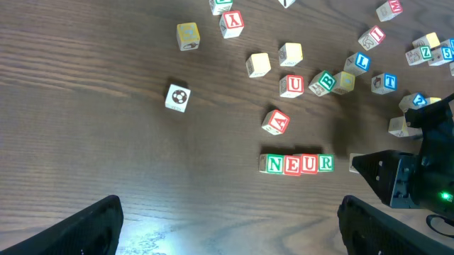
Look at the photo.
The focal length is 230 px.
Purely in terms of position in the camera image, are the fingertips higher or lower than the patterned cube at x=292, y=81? In the camera image, the fingertips appear lower than the patterned cube at x=292, y=81.
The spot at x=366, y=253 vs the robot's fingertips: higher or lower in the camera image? In the camera image, the spot at x=366, y=253 appears lower than the robot's fingertips.
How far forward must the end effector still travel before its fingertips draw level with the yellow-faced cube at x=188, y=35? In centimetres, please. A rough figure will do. Around 31 cm to go.
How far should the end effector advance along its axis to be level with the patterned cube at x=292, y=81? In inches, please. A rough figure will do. 12 in ahead.
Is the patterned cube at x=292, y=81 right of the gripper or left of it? Right for the patterned cube at x=292, y=81.
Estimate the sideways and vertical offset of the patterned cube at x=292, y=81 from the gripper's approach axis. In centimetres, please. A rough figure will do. The gripper should go 11 cm to the right and 3 cm down.
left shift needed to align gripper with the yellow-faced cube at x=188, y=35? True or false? true
